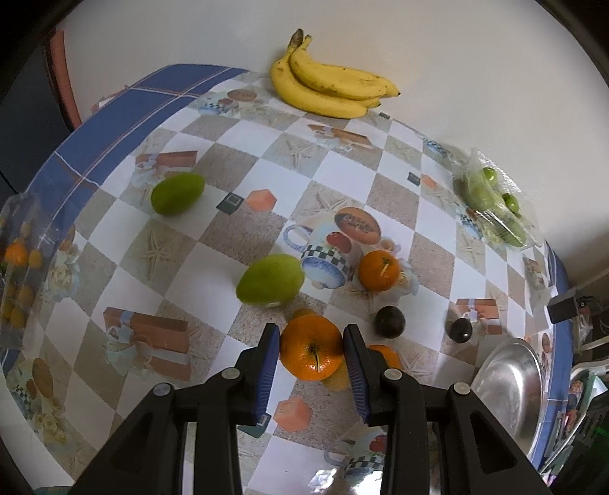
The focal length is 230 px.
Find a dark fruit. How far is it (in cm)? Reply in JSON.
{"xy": [390, 322], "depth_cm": 18.8}
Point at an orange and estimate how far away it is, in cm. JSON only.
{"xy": [311, 341], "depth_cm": 11.8}
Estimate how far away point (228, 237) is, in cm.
21.0
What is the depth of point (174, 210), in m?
0.193
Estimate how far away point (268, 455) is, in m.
0.144
